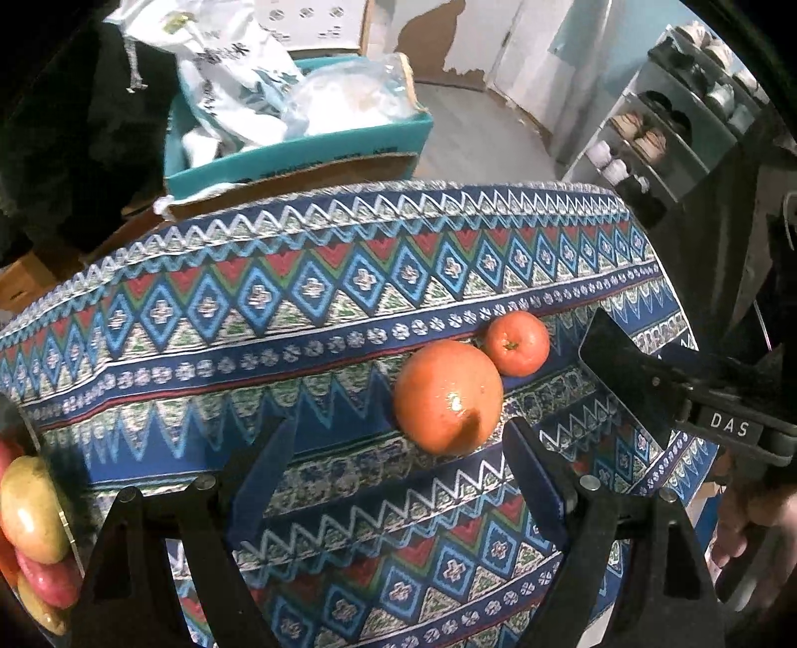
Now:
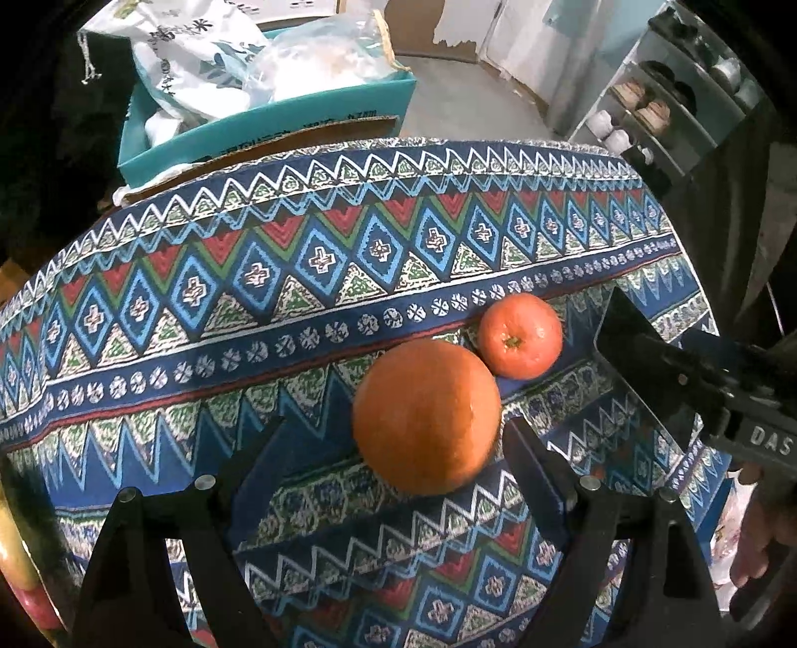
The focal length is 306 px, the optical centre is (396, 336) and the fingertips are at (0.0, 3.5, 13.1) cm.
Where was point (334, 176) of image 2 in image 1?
[375, 212]
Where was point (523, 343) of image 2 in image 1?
[519, 347]
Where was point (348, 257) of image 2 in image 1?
[385, 279]
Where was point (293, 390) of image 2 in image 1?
[342, 379]
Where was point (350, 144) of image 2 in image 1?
[386, 185]
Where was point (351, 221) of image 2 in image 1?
[387, 249]
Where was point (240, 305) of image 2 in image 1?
[299, 311]
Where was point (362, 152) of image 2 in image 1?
[396, 193]
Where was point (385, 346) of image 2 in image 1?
[414, 348]
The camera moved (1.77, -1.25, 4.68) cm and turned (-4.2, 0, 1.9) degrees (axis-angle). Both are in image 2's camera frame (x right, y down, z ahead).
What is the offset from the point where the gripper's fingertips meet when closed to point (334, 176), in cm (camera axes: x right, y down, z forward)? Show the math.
Same point in image 1: (375, 212)
Lens distortion: too large to triangulate
Estimated depth ≈ 16.2 cm
Right of the camera ≈ -3.7 cm
Down from the camera ≈ -9.5 cm
From the fingertips = (right, down, depth) − fingertips = (-3.7, -9.5, 16.2) − (0.0, 3.5, 13.1) = (-3.7, -13.0, 3.1) cm
If I closed now, would that point be between the fingertips? no
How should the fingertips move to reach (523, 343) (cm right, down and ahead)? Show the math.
Same point in image 1: (519, 347)
Lens distortion: small
Corrected for the turn = (519, 347) rotated by (4.2, 0, -1.9) degrees = (519, 320)
Shift in y = 320 − 343 = -23 px
Pixels from centre = 320 − 336 = -16 px
Depth = (focal length × move down − pixels from centre × move ahead) / shift = (306 × (-1.25) − (-16) × 4.68) / (-23) = (-382.5 − (-74.88)) / (-23) = -307.62 / (-23) = 13.4 cm
Right of the camera ≈ 5.9 cm
Down from the camera ≈ 0.3 cm
From the fingertips = (right, down, depth) − fingertips = (5.9, 0.3, 13.4) − (0.0, 3.5, 13.1) = (5.9, -3.2, 0.3) cm
If I closed now, would that point be between the fingertips? no
